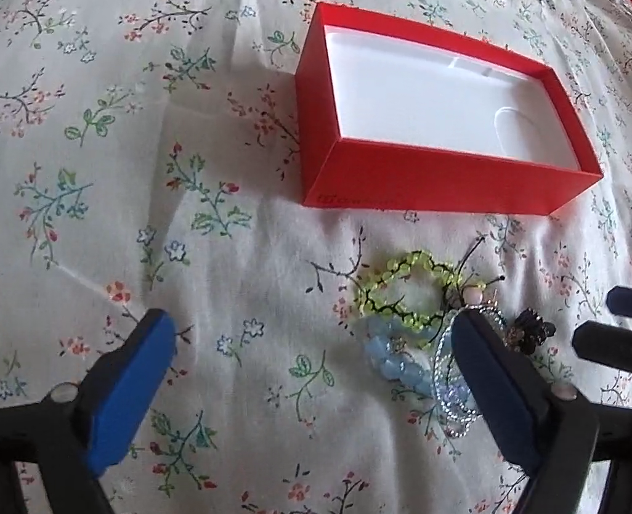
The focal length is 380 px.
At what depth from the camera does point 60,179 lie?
0.153 metres

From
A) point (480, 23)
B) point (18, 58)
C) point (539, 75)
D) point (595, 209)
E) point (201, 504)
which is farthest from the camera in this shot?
point (480, 23)

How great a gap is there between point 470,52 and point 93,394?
251 mm

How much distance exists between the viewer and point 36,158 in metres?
0.151

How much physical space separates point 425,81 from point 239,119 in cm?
10.5

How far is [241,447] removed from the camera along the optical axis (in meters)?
0.146

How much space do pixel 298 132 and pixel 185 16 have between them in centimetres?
11.4

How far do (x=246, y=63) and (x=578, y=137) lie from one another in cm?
21.9

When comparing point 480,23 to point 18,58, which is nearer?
point 18,58

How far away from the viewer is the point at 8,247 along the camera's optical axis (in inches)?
5.42

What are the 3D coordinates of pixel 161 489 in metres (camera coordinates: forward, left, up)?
(0.129, 0.063, -0.100)

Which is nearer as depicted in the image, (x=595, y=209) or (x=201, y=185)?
(x=201, y=185)

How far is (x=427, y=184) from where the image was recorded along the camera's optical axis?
17.5 centimetres

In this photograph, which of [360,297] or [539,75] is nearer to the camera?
[360,297]

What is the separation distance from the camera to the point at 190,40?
19.5 cm

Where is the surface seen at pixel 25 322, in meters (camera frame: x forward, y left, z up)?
(0.131, 0.128, -0.034)

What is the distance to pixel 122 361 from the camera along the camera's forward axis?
8.4 cm

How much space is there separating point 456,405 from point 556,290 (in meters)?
0.104

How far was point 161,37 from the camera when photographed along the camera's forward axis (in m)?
0.189

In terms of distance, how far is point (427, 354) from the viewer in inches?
7.14

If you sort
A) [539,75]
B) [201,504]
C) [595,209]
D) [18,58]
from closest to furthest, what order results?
[201,504] → [18,58] → [539,75] → [595,209]

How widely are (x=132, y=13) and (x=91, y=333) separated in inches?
7.75

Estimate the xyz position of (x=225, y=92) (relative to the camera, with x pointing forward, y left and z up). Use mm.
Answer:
(191, 50, 90)
